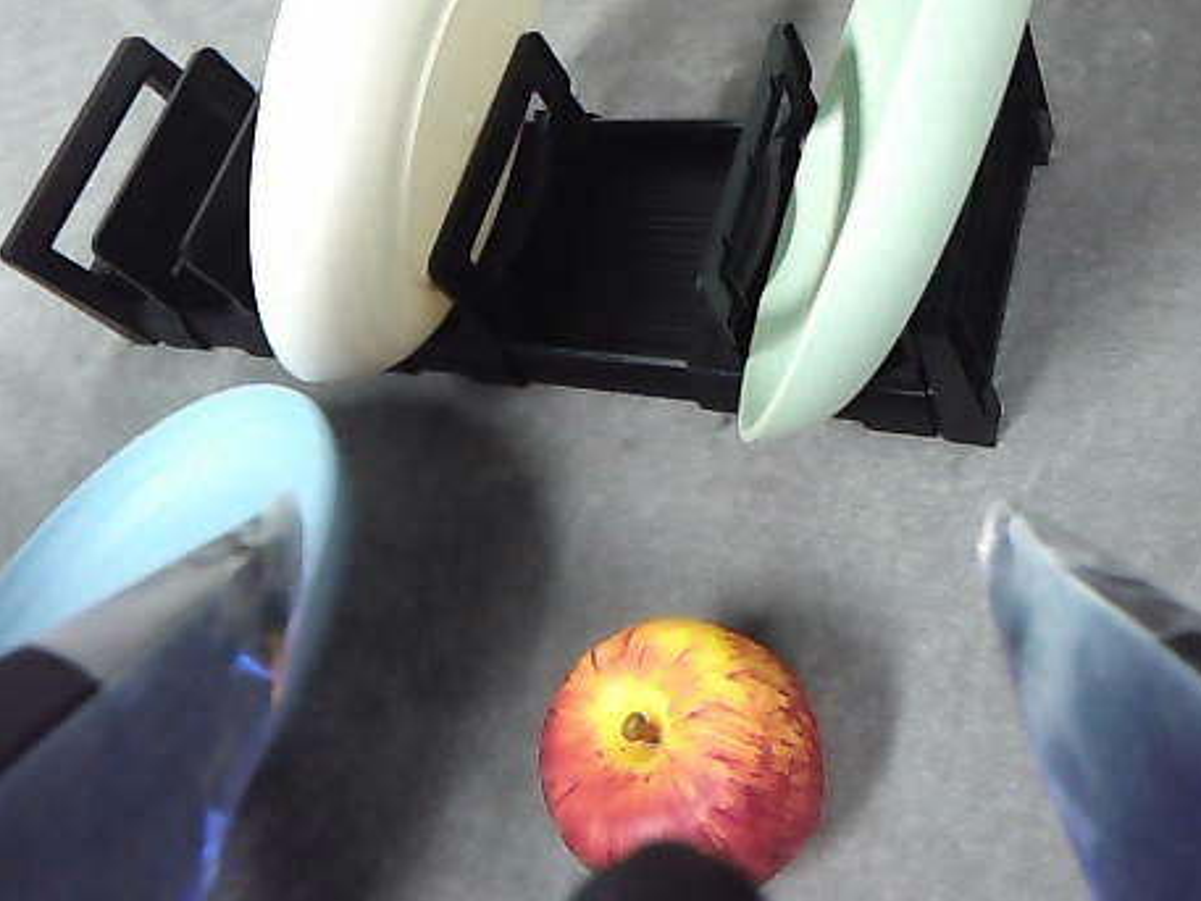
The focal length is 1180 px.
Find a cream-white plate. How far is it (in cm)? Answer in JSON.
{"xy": [395, 77], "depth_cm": 32.6}
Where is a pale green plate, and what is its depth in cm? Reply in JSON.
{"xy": [905, 77], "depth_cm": 23.7}
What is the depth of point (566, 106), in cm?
46.4
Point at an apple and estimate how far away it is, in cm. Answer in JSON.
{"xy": [681, 747], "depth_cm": 29.6}
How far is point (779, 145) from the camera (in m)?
0.403
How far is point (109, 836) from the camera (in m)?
0.092
